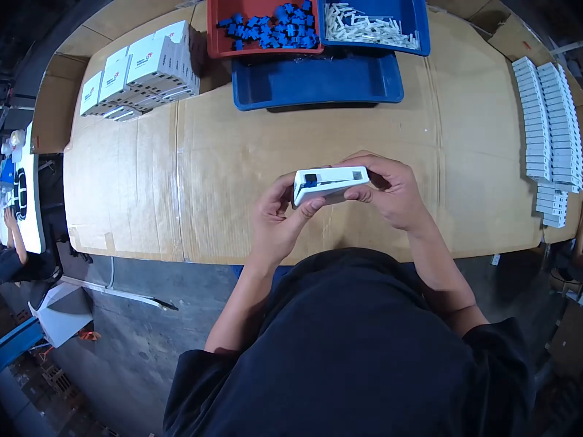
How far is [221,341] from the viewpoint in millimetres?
351

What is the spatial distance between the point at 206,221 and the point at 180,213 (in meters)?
0.07

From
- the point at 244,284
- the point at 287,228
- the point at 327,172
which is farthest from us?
the point at 244,284

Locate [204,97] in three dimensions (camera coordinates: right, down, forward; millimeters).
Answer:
(-202, -286, 443)

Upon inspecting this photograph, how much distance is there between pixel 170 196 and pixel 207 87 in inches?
10.94

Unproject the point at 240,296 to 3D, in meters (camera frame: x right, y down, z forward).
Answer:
(-0.082, 0.126, 0.340)

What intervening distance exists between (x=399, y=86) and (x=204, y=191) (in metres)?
0.48

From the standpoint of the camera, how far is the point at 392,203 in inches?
10.07

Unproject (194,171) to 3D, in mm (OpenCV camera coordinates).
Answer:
(-221, -109, 473)

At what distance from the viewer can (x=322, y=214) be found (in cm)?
47.2

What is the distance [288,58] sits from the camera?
406 mm

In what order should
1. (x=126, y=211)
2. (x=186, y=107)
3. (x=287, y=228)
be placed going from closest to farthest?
(x=287, y=228)
(x=186, y=107)
(x=126, y=211)

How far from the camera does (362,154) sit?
0.26 meters

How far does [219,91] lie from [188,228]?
333 millimetres

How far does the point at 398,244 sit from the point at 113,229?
30.70 inches

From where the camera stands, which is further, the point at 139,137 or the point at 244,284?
the point at 139,137

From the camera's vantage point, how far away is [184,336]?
1405 mm

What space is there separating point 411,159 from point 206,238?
0.50 m

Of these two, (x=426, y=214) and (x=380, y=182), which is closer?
(x=426, y=214)

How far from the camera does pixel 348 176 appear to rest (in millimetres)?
256

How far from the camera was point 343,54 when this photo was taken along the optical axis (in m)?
0.40

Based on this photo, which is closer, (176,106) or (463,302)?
(463,302)

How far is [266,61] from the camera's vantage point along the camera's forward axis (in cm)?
40.8
